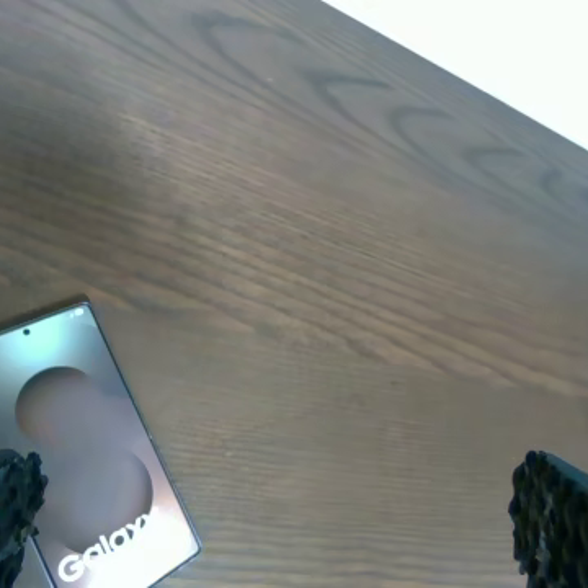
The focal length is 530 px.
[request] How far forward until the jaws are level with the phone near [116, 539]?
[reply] ~127 mm
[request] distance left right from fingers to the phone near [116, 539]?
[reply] left 87 mm
